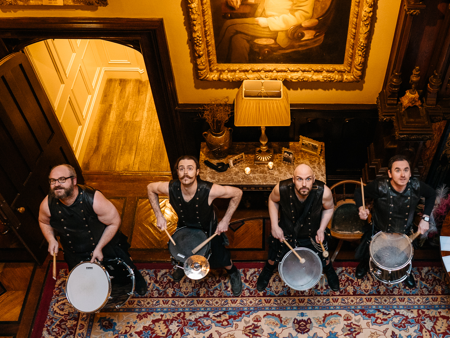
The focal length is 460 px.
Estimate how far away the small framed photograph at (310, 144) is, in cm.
507.8
